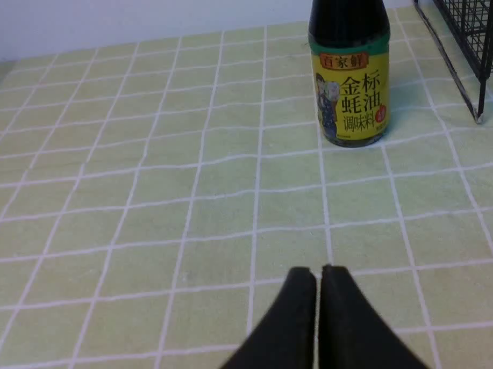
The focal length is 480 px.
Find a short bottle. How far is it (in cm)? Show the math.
Location: (350, 73)
Opposite edges: (312, 64), (388, 64)
Apparent span = 388 - 312 = 76 px
Physical span ≈ 5.3 cm
Depth = focal length · physical span / apparent span = 480 · 5.3 / 76 = 33.5 cm
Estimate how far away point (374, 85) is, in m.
0.338
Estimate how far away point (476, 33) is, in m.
0.404
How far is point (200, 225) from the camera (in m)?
0.329
